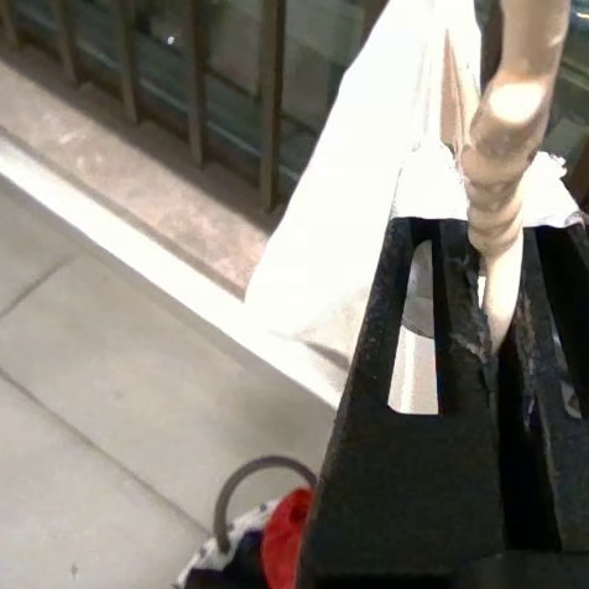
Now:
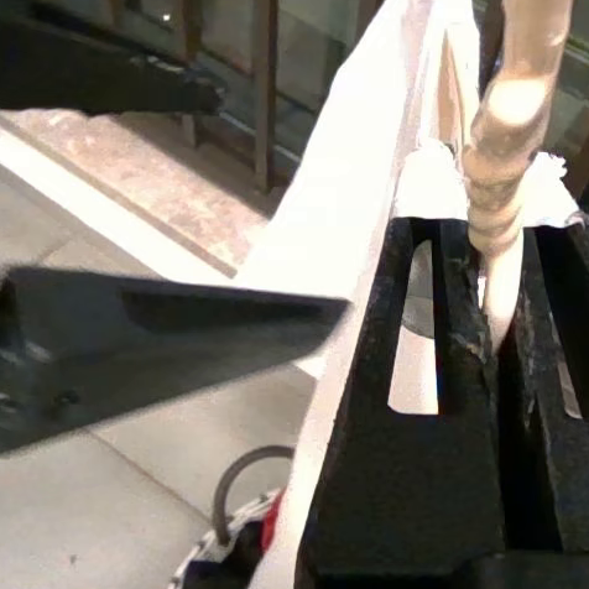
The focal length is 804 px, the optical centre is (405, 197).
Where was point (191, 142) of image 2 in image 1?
[197, 163]
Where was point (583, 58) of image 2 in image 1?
[580, 83]
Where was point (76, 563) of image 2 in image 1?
[77, 573]
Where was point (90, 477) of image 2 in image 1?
[93, 488]
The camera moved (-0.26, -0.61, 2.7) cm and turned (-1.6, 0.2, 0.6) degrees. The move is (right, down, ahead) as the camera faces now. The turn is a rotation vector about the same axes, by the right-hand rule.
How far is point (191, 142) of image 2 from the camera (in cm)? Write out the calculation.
Same point in image 1: (197, 163)
Lens distortion: small
With the camera's turn undone = (197, 163) rotated by (1.6, -0.2, -0.6) degrees = (193, 143)
Parallax in x = 193 - 191 = 2 px, too small to triangulate
Estimated depth: about 122.0 cm
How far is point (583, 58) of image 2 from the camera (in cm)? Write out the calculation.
Same point in image 1: (580, 83)
Lens distortion: small
With the camera's turn undone = (580, 83) rotated by (1.6, -0.2, -0.6) degrees = (577, 58)
Parallax in x = 577 - 583 = -6 px, too small to triangulate
Estimated depth: about 73.0 cm
